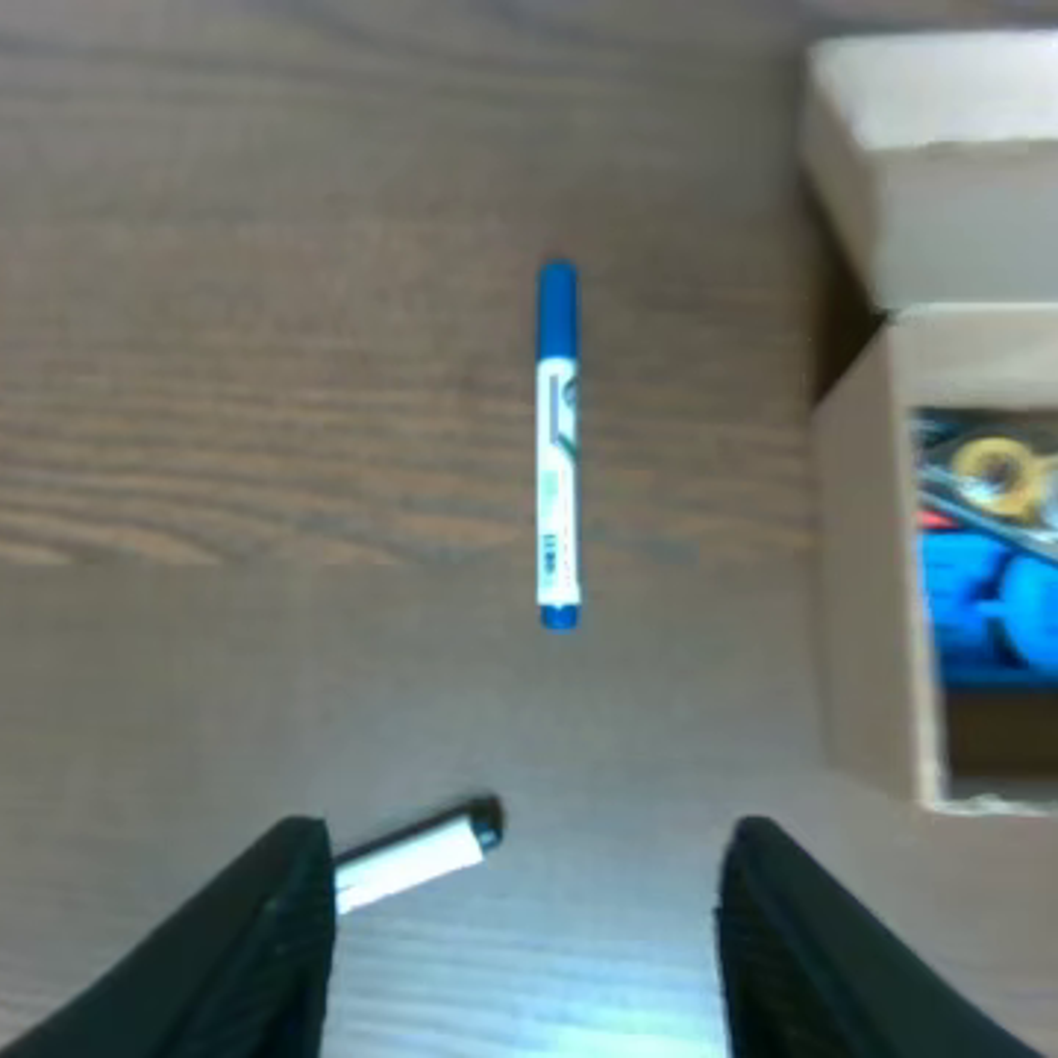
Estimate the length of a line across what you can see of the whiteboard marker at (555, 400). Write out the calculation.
Real size ≈ 14.3 cm
Edges: (554, 262), (559, 630)
Apparent size = √((559 - 554)² + (630 - 262)²) = 368 px
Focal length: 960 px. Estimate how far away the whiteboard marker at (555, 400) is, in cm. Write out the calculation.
Depth = focal length × real size / apparent size = 960 × 14.3 / 368 = 37.3 cm
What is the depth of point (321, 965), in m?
0.093
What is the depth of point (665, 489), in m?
0.365
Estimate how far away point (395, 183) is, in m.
0.392
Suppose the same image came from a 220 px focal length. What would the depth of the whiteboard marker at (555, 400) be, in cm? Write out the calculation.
Depth = focal length × real size / apparent size = 220 × 14.3 / 368 = 8.5 cm
